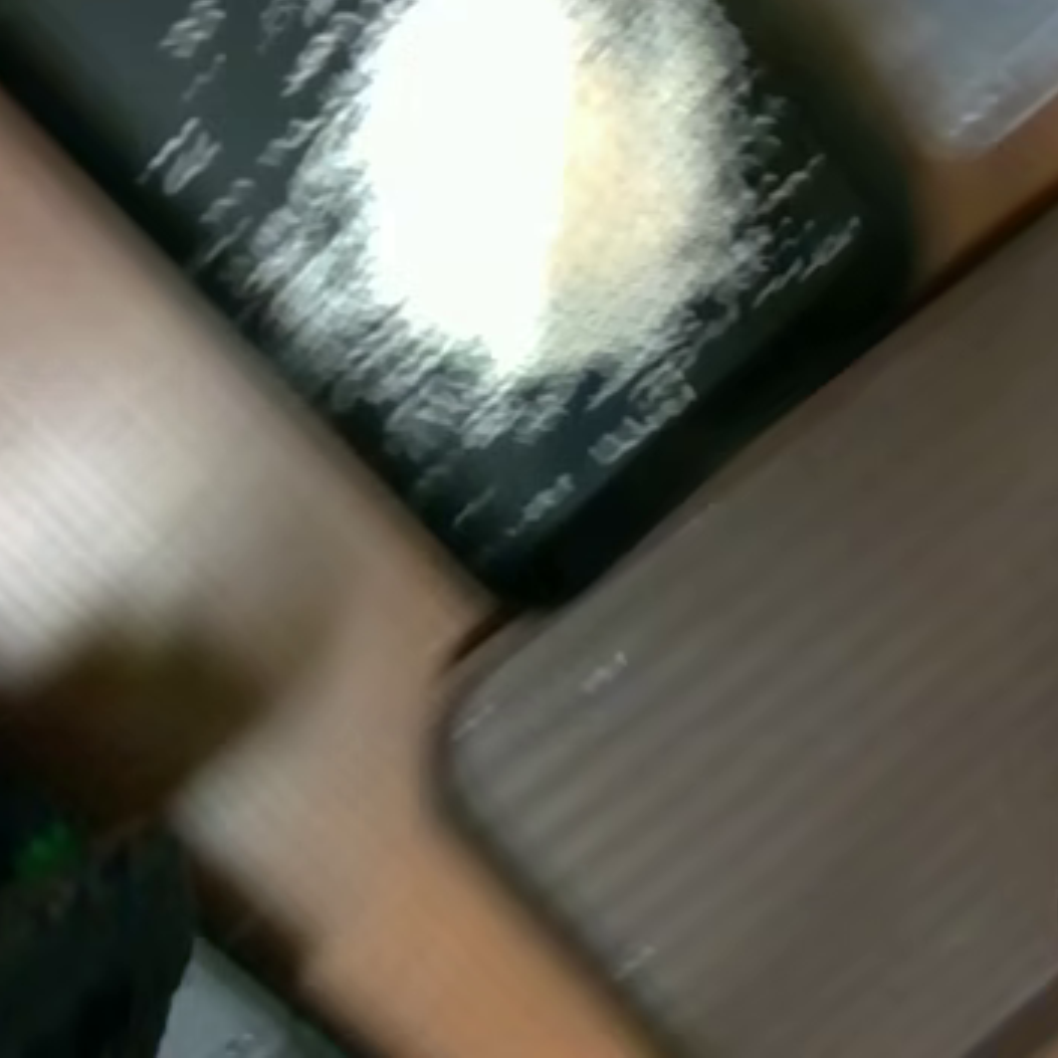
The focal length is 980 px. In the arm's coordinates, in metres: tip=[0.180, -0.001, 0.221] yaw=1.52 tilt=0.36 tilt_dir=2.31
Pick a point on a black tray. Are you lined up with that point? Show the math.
Black tray: at (553, 501)
Where the gripper would land: (432, 477)
Offset right in the image ≈ 0.040 m
Offset up in the image ≈ -0.009 m
Image right, in the arm's axes = (cos(yaw), sin(yaw)) = (cos(1.52), sin(1.52)) = (0.051, 0.999)
Image up, in the arm's axes = (-sin(yaw), cos(yaw)) = (-0.999, 0.051)
Move = offset right · image right + offset up · image up = 0.040 · (0.051, 0.999) + (-0.009) · (-0.999, 0.051) = (0.011, 0.040) m
Target = tip + move = (0.180, -0.001) + (0.011, 0.040) = (0.191, 0.039) m
Distance to move = √(0.011² + 0.040²) = 0.041 m
Lined up (within 0.02 m)? 0.041 ≥ 0.02, so no
